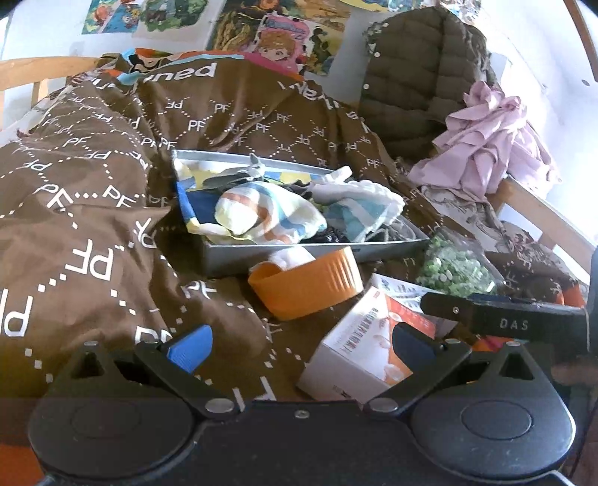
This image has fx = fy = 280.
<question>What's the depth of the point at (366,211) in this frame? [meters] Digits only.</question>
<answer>0.336</answer>
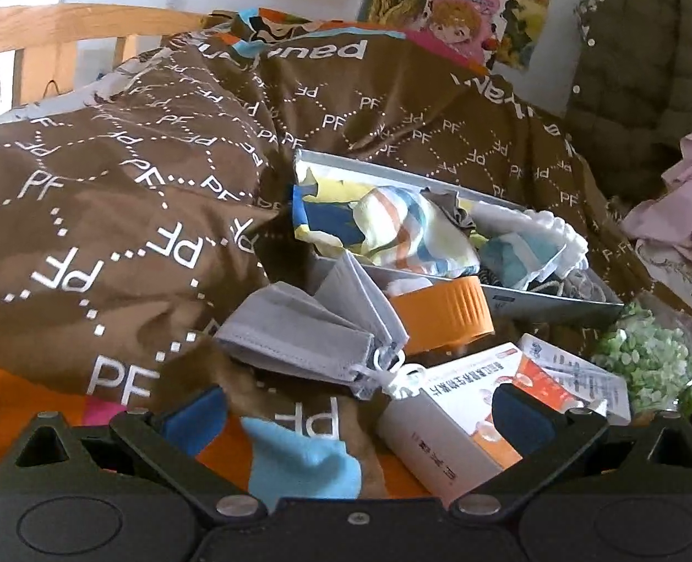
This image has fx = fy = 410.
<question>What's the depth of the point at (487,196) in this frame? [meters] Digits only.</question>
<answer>0.559</answer>
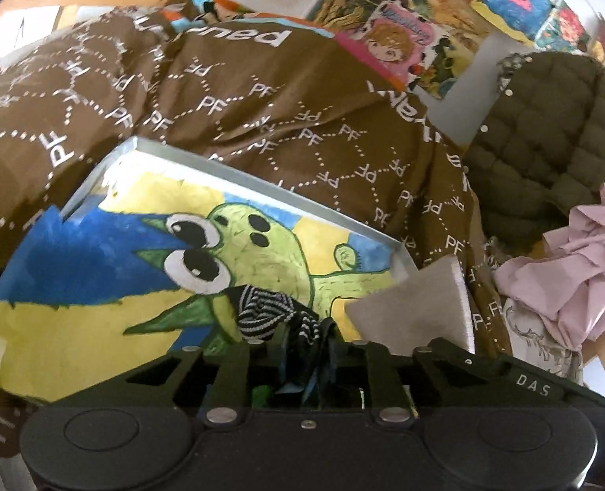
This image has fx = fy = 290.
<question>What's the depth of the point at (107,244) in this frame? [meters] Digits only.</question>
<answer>0.186</answer>
